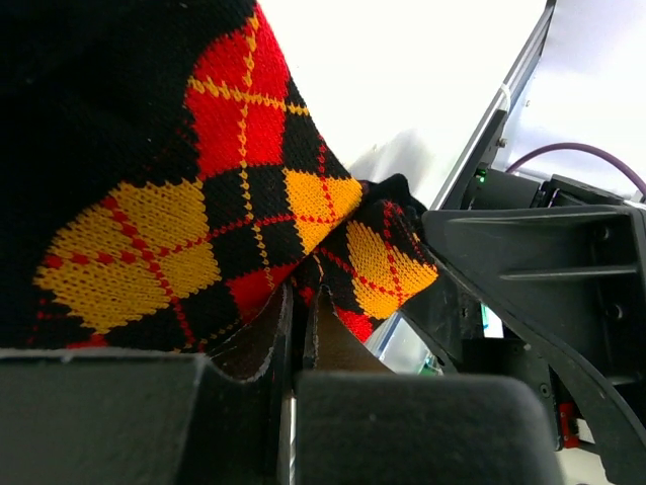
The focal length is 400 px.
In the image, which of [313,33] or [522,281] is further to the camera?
[522,281]

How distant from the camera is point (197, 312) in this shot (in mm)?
100

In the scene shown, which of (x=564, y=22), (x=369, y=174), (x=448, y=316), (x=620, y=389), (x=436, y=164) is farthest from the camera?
(x=564, y=22)

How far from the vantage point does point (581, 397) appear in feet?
0.478

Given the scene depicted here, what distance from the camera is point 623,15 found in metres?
0.465

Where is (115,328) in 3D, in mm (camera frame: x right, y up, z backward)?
(-42, -17, -80)

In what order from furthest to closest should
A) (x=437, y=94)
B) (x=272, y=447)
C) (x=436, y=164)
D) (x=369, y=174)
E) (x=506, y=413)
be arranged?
(x=436, y=164) > (x=437, y=94) > (x=369, y=174) > (x=272, y=447) > (x=506, y=413)

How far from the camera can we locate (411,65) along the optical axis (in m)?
0.187

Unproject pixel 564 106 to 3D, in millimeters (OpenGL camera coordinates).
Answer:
(361, 203, -589)

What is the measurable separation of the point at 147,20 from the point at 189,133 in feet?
0.063

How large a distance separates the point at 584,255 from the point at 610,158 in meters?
0.572

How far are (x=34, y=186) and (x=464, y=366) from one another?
20.7cm

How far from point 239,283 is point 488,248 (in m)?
0.093

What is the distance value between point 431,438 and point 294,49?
0.108 meters

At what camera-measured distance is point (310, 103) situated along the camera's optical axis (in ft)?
0.420

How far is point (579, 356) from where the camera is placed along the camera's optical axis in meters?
0.139

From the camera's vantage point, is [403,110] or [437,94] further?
[437,94]

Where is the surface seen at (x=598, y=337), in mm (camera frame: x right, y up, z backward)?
(107, -37, -152)

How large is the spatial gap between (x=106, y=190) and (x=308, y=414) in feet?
0.178

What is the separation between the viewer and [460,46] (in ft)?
0.783

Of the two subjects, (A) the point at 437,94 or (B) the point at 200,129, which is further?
(A) the point at 437,94

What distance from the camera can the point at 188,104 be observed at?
0.071 meters

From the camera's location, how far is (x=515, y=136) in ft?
2.180
